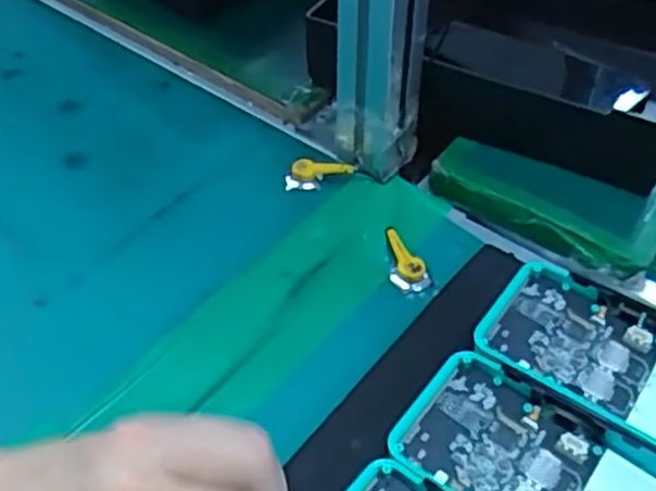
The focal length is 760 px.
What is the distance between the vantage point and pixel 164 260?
47.3cm

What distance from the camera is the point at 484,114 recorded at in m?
0.50

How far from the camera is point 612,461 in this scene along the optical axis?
0.37 metres

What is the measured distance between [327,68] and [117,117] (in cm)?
16.2

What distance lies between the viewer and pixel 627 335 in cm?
41.2

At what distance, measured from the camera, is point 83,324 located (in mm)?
437

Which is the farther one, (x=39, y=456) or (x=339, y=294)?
(x=339, y=294)

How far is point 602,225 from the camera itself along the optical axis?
0.47 metres

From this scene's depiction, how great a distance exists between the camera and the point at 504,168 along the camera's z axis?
0.51m

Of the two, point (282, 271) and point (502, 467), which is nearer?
point (502, 467)

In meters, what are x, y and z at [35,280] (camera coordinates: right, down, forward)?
(-0.178, 0.021, 0.463)

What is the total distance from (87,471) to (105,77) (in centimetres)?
38.8

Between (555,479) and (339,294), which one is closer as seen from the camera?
(555,479)

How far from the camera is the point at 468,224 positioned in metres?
0.50

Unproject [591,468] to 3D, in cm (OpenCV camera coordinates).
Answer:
(12.3, 10.3, 36.8)

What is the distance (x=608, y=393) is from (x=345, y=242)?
0.17 meters

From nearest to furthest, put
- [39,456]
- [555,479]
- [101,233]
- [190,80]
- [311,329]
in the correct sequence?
[39,456] → [555,479] → [311,329] → [101,233] → [190,80]

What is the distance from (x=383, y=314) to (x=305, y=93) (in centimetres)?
19.0

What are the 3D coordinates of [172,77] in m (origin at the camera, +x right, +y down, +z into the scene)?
(-0.124, -0.134, 0.593)

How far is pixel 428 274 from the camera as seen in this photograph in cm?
47.0

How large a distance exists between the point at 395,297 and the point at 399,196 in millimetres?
75

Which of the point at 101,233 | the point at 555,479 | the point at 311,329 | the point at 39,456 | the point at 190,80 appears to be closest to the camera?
the point at 39,456

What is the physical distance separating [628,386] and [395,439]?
125 millimetres
